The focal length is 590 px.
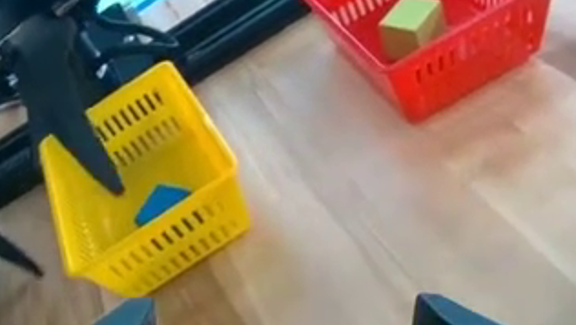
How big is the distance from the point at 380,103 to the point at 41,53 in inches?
9.10

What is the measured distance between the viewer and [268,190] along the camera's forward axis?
388mm

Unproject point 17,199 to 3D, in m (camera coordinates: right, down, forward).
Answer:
(-0.235, 0.032, 0.494)

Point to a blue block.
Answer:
[164, 207]

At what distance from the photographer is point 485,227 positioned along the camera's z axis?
0.312 m

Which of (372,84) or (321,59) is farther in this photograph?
(321,59)

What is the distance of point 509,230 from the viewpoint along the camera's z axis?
30.5 cm

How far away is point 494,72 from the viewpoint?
1.240ft

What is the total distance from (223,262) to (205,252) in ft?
0.041

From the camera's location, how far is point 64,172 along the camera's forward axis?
0.412 metres

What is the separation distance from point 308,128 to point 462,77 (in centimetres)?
10.5

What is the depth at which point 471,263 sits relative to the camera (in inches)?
11.80

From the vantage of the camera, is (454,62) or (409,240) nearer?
(409,240)

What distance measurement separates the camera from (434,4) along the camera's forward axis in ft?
1.322

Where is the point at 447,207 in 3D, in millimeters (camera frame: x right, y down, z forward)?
(86, 25, 329)

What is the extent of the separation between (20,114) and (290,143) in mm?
337

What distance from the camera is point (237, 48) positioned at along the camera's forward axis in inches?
20.08

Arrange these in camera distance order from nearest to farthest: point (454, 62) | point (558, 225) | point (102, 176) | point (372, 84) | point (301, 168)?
point (102, 176), point (558, 225), point (454, 62), point (301, 168), point (372, 84)
